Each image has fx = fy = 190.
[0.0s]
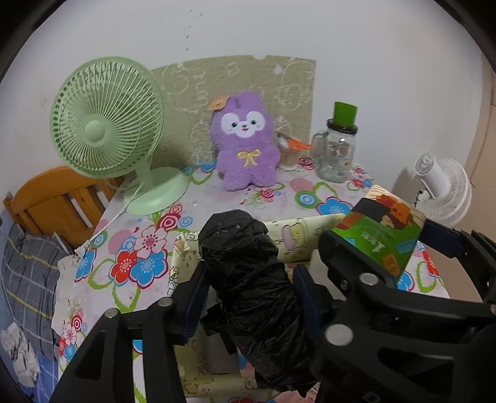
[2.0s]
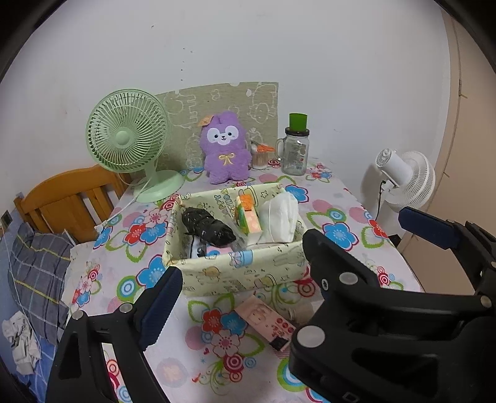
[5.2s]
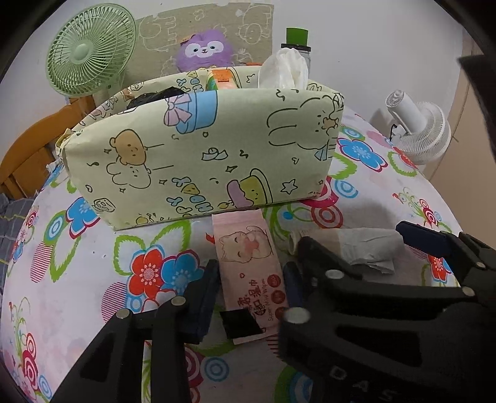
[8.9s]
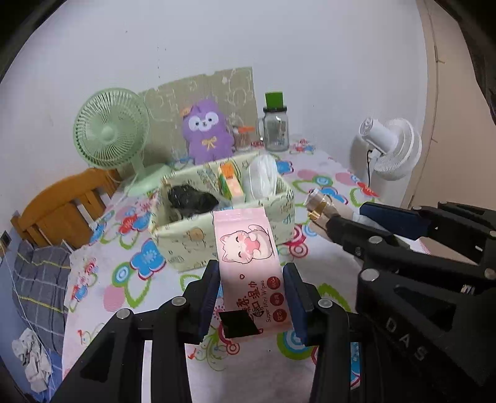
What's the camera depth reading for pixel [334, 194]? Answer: ~381 mm
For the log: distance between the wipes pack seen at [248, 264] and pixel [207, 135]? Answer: ~483 mm
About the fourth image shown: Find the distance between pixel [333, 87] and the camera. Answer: ~576 mm
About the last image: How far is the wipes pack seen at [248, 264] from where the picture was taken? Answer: ~119 mm
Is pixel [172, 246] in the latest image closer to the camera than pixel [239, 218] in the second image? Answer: yes
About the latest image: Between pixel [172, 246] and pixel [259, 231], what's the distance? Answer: ~149 mm
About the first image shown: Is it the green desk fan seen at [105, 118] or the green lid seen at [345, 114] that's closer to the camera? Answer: the green desk fan
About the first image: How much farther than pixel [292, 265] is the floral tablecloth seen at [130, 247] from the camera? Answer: ~61 mm
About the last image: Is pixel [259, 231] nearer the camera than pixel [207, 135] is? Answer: yes
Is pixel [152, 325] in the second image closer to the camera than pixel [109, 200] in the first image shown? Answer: yes
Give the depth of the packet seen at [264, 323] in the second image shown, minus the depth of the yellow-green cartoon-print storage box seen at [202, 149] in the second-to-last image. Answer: 135 mm
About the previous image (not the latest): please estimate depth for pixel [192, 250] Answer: ~137 mm
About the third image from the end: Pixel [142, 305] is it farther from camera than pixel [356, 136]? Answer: no
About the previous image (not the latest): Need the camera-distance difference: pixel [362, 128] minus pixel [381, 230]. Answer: ~168 mm
